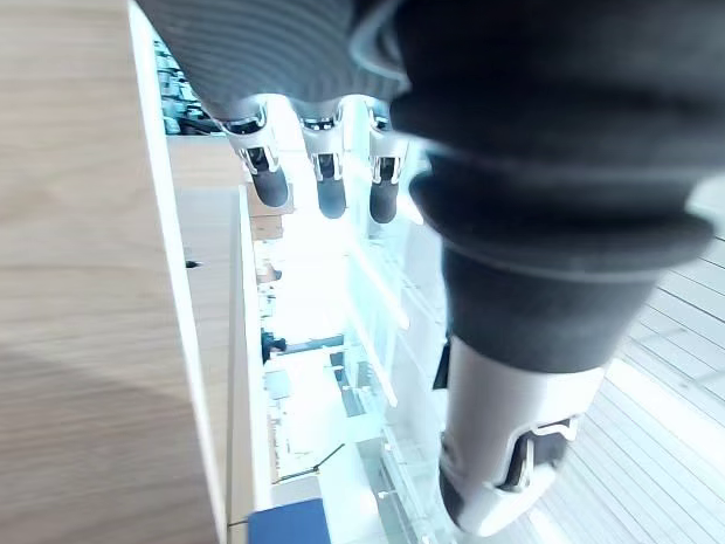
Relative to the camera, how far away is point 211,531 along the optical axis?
16.6 cm

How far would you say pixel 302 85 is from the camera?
3.18 inches

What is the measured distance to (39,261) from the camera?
0.370 ft

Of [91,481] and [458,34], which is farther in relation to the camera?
[91,481]

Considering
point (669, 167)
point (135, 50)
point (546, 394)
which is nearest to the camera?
point (669, 167)

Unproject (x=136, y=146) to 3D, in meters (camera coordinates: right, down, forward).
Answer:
(-0.070, -0.039, 0.113)

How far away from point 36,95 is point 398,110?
0.346 ft

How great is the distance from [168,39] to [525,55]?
0.218ft

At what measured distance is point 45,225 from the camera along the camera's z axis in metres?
0.11

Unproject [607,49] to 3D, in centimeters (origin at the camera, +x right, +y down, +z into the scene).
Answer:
(2.9, -2.7, 4.2)

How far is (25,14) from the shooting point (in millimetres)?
95

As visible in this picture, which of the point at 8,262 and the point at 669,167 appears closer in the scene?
the point at 669,167

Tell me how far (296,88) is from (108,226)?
80 millimetres

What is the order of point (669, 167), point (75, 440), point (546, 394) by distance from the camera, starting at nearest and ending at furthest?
point (669, 167) → point (546, 394) → point (75, 440)

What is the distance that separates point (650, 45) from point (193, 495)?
0.20 meters

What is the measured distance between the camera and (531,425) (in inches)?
3.70

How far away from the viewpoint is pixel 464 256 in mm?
70

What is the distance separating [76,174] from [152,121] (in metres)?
0.03

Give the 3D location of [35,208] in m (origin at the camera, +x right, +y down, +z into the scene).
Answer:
(-0.098, -0.019, 0.109)

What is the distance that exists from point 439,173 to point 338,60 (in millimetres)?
30

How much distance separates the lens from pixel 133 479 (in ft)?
0.47

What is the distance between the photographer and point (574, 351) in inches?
3.01

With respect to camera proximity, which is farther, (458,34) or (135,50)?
(135,50)
